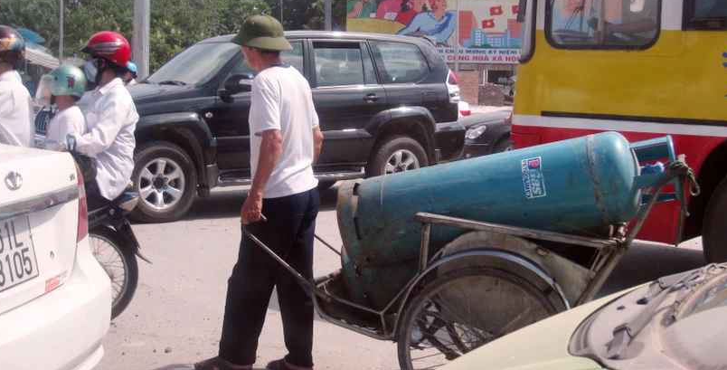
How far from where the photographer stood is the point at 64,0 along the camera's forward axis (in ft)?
216

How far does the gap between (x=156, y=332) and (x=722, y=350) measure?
3803 mm

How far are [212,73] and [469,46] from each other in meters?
34.7

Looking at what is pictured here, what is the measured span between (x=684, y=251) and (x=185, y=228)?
4.72 metres

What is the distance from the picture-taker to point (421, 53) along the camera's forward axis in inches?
404

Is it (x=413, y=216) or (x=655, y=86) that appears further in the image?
(x=655, y=86)

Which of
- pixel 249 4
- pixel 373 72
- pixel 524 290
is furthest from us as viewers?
pixel 249 4

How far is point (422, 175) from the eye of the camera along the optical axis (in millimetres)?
3988

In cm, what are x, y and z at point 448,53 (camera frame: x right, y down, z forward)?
(426, -653, 4195)

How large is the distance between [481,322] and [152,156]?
5.22 metres

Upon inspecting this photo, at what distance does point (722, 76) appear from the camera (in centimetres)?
567

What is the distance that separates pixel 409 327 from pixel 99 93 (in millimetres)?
2485

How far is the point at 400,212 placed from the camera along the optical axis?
13.0 ft

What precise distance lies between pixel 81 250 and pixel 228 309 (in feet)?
3.33

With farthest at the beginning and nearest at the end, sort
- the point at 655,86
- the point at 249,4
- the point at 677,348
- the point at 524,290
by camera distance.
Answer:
1. the point at 249,4
2. the point at 655,86
3. the point at 524,290
4. the point at 677,348

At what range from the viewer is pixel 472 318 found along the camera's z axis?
3.84m

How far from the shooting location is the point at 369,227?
158 inches

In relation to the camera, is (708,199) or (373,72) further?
(373,72)

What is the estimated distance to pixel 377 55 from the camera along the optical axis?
982 cm

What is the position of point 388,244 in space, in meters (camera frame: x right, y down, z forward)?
(0.12, 0.29, 4.03)

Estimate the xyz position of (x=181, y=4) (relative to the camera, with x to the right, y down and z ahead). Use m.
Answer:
(-8.42, -8.31, 38.94)

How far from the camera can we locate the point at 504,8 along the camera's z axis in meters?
41.5

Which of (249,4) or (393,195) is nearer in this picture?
(393,195)
